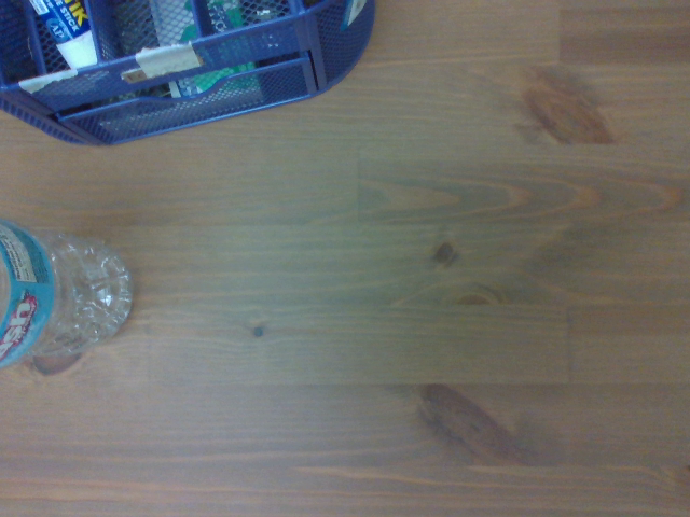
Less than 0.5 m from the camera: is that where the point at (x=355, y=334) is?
Yes
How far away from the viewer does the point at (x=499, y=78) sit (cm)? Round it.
38 cm
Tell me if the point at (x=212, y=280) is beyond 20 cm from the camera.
Yes
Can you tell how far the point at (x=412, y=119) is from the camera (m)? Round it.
0.38 m
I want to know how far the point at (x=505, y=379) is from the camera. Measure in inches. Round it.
15 in
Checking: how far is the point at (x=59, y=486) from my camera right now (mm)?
371 mm
